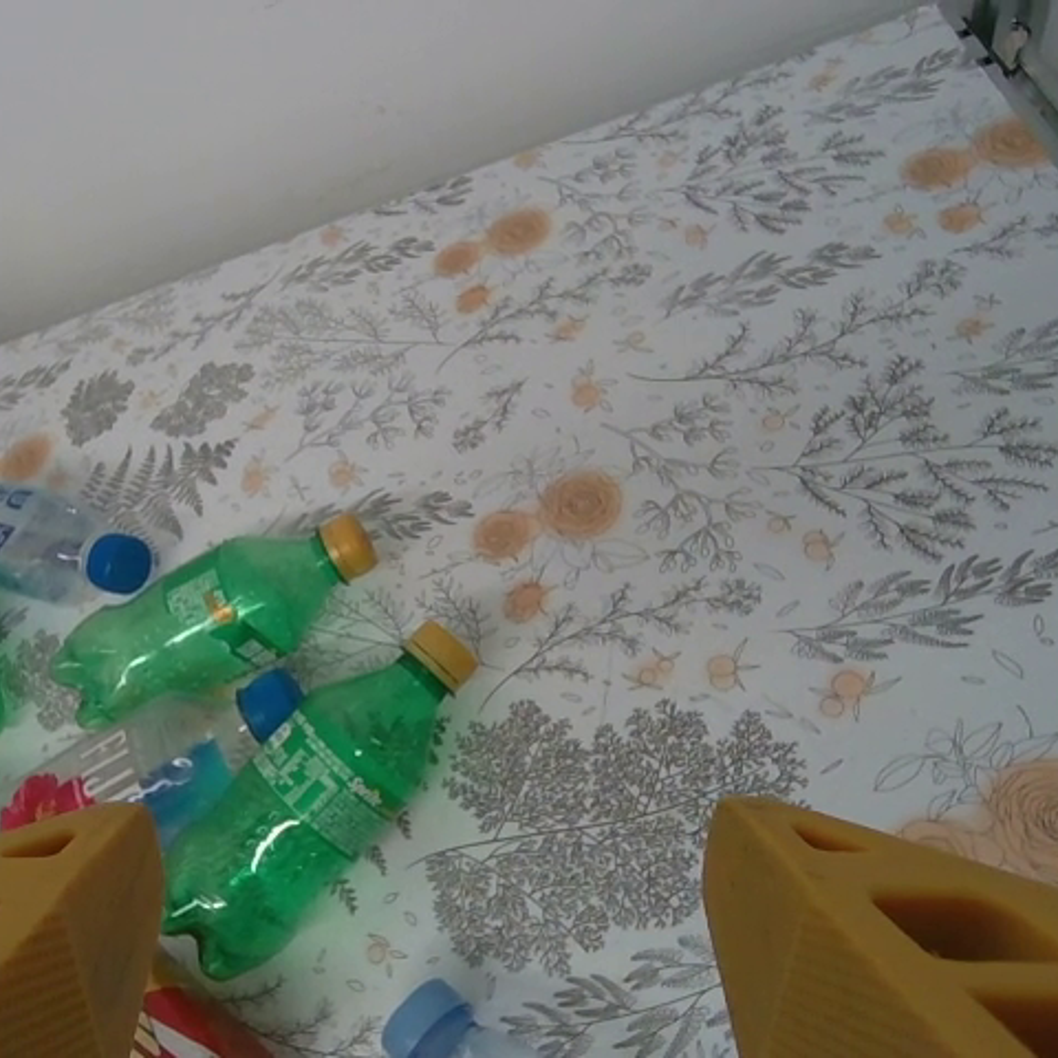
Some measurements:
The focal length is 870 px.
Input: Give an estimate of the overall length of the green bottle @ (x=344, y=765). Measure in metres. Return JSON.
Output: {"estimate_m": 0.154}
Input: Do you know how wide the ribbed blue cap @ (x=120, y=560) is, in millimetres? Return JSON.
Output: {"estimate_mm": 33}
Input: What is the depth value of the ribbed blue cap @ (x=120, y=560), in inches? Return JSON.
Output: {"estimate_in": 18.1}
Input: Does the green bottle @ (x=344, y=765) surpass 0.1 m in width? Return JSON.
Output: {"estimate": false}
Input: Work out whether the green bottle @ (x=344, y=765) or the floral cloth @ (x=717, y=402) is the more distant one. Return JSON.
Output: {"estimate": "floral cloth"}
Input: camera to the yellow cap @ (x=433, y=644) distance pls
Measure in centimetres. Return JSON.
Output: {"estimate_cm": 35.9}
